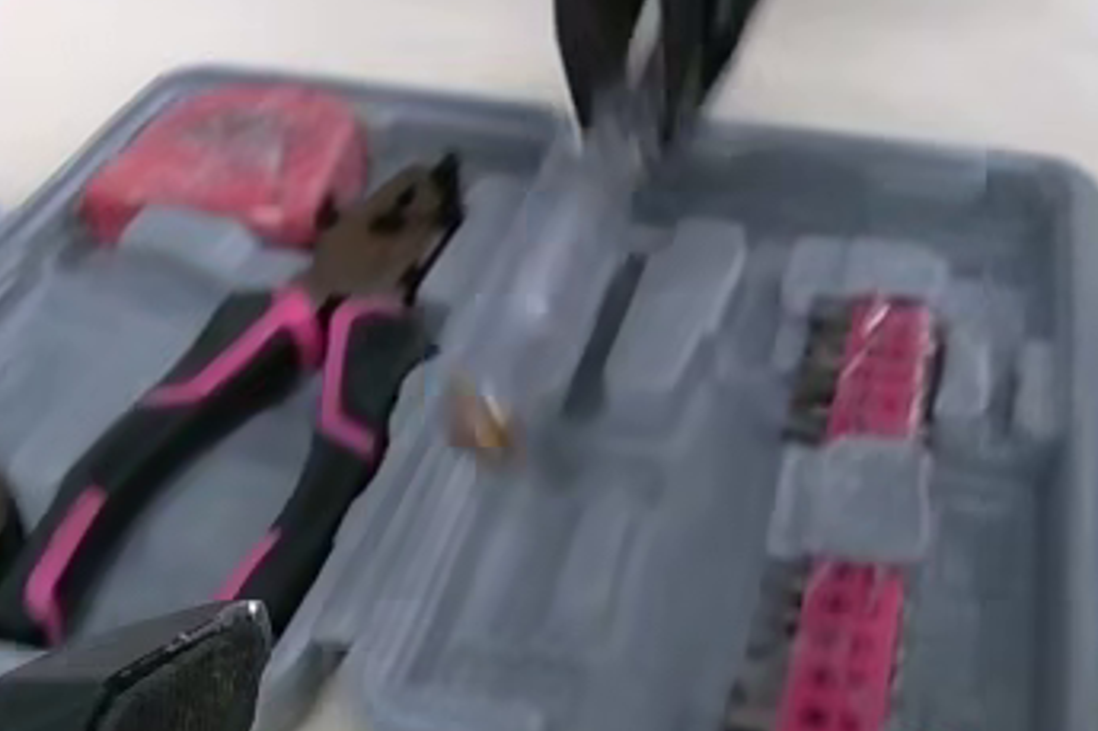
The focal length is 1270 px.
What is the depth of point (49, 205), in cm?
30.3
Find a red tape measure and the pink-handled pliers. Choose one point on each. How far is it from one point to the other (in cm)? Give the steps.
Red tape measure: pixel (228, 151), depth ≈ 31.1 cm
Pink-handled pliers: pixel (355, 381), depth ≈ 25.4 cm
Offset in the image plane ≈ 7.7 cm
Depth offset = 31.1 - 25.4 = 5.7 cm
Total distance = √(offset in the image plane² + depth offset²) = √(7.7² + 5.7²) = 9.6 cm
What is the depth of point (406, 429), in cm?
24.4
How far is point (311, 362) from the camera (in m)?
0.265
